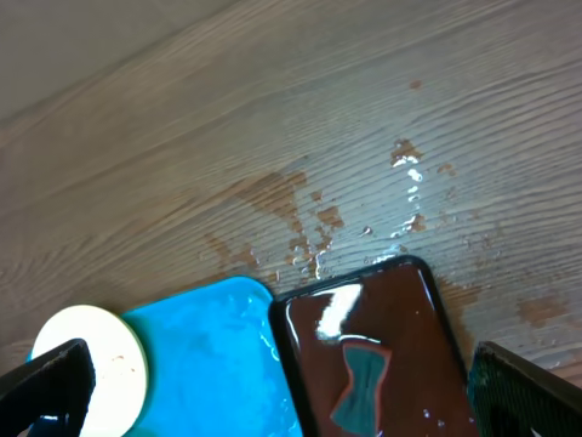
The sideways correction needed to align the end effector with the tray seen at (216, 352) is 8.3 cm to the left.
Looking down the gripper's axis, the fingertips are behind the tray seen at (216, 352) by 31.5 cm.
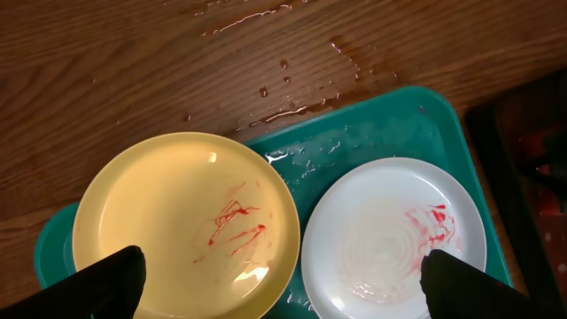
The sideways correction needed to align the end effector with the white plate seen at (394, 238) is 11.2 cm to the right.
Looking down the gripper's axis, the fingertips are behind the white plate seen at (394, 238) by 15.6 cm.
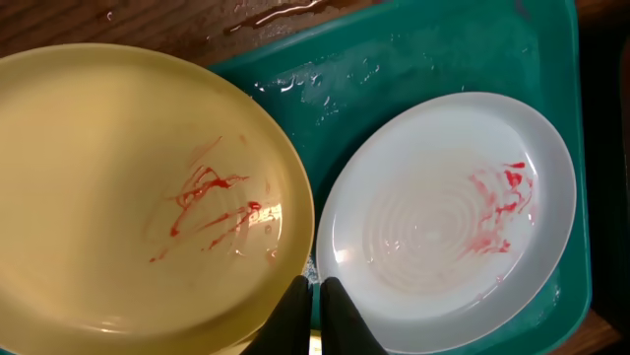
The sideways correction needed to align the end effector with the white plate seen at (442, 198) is 8.8 cm to the right.
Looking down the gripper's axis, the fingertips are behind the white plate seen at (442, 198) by 12.1 cm.
